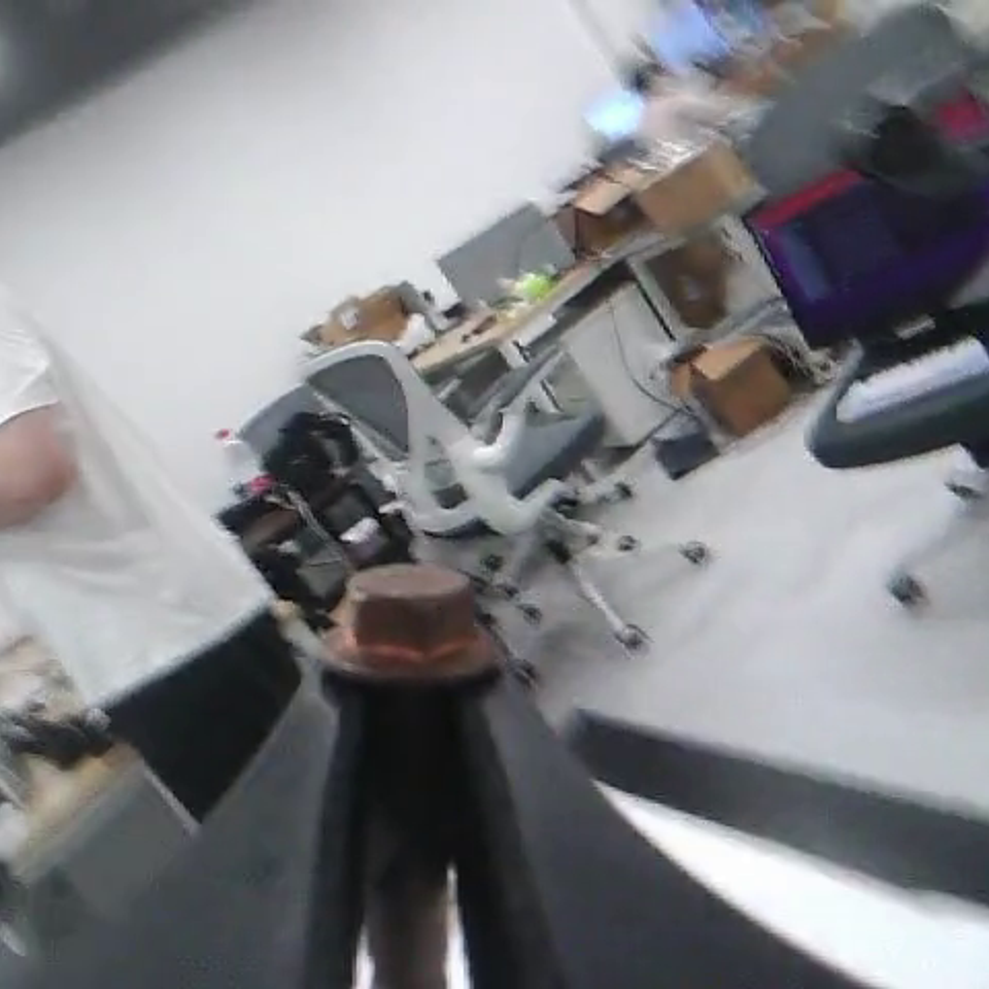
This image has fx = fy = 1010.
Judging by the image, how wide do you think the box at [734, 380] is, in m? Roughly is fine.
Something like 0.29 m.
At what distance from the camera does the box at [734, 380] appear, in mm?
Roughly 3590 mm from the viewpoint.
